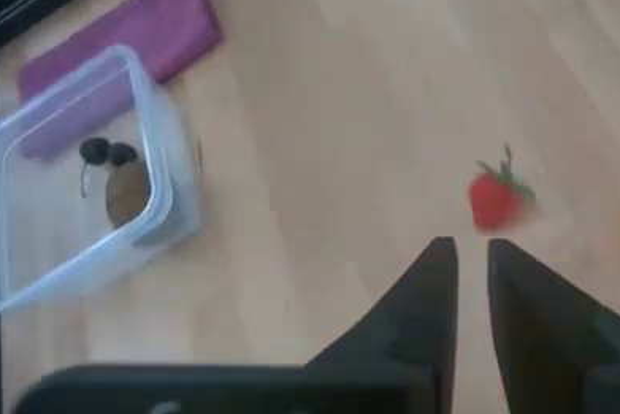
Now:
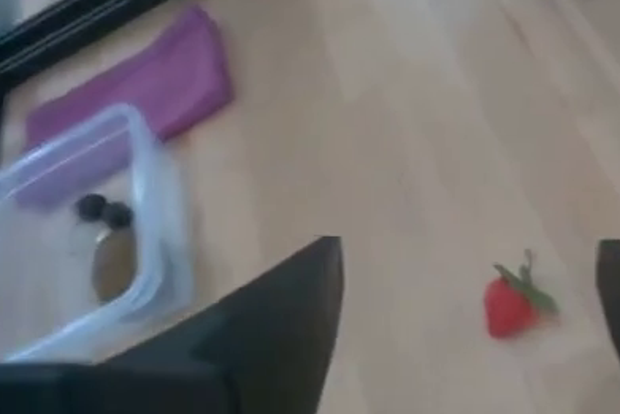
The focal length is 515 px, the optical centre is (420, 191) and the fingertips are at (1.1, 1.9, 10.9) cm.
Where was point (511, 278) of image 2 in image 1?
[492, 173]
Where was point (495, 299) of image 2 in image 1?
[479, 191]
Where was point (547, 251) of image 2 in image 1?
[527, 154]
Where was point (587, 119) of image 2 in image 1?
[558, 31]
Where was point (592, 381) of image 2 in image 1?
[570, 257]
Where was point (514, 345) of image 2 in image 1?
[499, 233]
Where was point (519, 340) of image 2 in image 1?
[503, 229]
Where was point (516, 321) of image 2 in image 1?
[499, 210]
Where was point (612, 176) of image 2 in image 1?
[583, 81]
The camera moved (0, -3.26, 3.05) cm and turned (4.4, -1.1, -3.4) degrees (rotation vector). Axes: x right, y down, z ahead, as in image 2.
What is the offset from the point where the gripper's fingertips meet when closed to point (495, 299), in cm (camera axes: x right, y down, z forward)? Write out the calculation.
Same point in image 1: (479, 191)
Lens distortion: small
With the camera's turn undone = (479, 191) rotated by (-4.4, 1.1, 3.4) degrees = (488, 234)
Shift in y = 234 - 299 = -65 px
Pixels from centre = 234 - 191 = 43 px
Depth = (focal length * move down - pixels from centre * move ahead) / shift = (515 * (-3.26) - 43 * 3.05) / (-65) = (-1678.9 - 131.15) / (-65) = -1810.05 / (-65) = 27.8 cm
Right of the camera = (x - centre x) * depth / focal length = (495 - 420) * 27.8 / 515 = 4.0 cm
Down from the camera = (y - centre y) * depth / focal length = (299 - 191) * 27.8 / 515 = 5.8 cm
Offset = (right, down, depth) - fingertips = (4.0, 5.8, 27.8) - (1.1, 1.9, 10.9) = (2.9, 3.9, 16.9) cm
Would the fingertips close on that exact spot? no
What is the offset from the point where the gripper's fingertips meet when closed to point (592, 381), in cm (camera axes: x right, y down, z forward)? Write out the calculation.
Same point in image 1: (570, 257)
Lens distortion: small
With the camera's turn undone = (570, 257) rotated by (-4.4, 1.1, 3.4) degrees = (577, 307)
Shift in y = 307 - 381 = -74 px
Pixels from centre = 307 - 191 = 116 px
Depth = (focal length * move down - pixels from centre * move ahead) / shift = (515 * (-3.26) - 116 * 3.05) / (-74) = (-1678.9 - 353.8) / (-74) = -2032.7 / (-74) = 27.5 cm
Right of the camera = (x - centre x) * depth / focal length = (592 - 420) * 27.5 / 515 = 9.2 cm
Down from the camera = (y - centre y) * depth / focal length = (381 - 191) * 27.5 / 515 = 10.1 cm
Offset = (right, down, depth) - fingertips = (9.2, 10.1, 27.5) - (1.1, 1.9, 10.9) = (8.1, 8.2, 16.6) cm
Would the fingertips close on that exact spot? no
